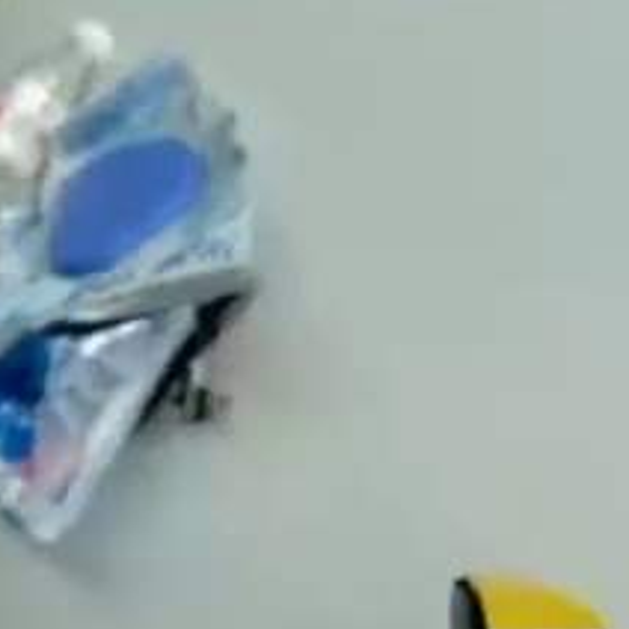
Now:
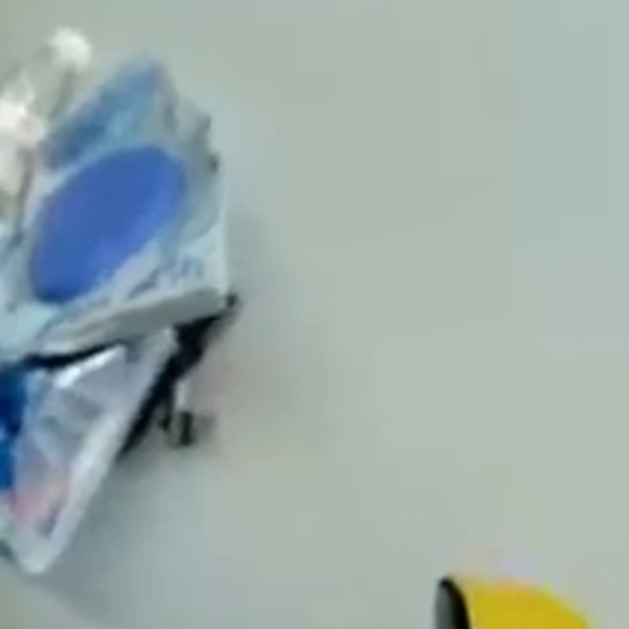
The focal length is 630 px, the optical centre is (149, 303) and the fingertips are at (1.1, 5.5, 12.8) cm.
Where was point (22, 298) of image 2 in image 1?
[41, 272]
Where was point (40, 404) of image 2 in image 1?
[62, 371]
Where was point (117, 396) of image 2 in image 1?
[138, 367]
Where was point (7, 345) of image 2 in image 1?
[30, 313]
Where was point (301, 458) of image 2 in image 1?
[313, 445]
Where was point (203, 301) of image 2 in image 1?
[229, 279]
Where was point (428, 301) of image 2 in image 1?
[442, 300]
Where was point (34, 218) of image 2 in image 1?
[51, 199]
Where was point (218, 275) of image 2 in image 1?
[244, 257]
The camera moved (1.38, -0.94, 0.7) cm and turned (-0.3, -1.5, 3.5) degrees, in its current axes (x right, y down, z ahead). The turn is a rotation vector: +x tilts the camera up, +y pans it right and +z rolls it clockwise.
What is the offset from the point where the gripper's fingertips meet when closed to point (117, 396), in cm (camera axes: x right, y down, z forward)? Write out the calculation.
In image 1: (138, 367)
Lens distortion: small
With the camera's turn undone = (138, 367) rotated by (0.3, 1.5, -3.5) degrees = (158, 364)
Shift in x = 158 - 117 = 41 px
Pixels from centre = 158 - 149 = 9 px
Depth = (focal length · move right - pixels from centre · move ahead) / shift = (630 · 1.38 - 9 · 0.7) / 41 = (869.4 - 6.3) / 41 = 863.1 / 41 = 21.1 cm
Right of the camera = (x - centre x) · depth / focal length = (117 - 149) · 21.1 / 630 = -1.1 cm
Down from the camera = (y - centre y) · depth / focal length = (396 - 303) · 21.1 / 630 = 3.1 cm
Offset = (right, down, depth) - fingertips = (-1.1, 3.1, 21.1) - (1.1, 5.5, 12.8) = (-2.2, -2.4, 8.3) cm
Between the fingers? no
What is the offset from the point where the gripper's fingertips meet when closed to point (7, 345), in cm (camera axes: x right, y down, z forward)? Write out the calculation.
In image 1: (30, 313)
Lens distortion: small
With the camera's turn undone = (30, 313) rotated by (0.3, 1.5, -3.5) degrees = (48, 316)
Shift in x = 48 - 7 = 41 px
Pixels from centre = 48 - 149 = -101 px
Depth = (focal length · move right - pixels from centre · move ahead) / shift = (630 · 1.38 - (-101) · 0.7) / 41 = (869.4 - (-70.7)) / 41 = 940.1 / 41 = 22.9 cm
Right of the camera ≈ -5.3 cm
Down from the camera ≈ 1.6 cm
Offset = (right, down, depth) - fingertips = (-5.3, 1.6, 22.9) - (1.1, 5.5, 12.8) = (-6.4, -3.9, 10.1) cm
Between the fingers? no
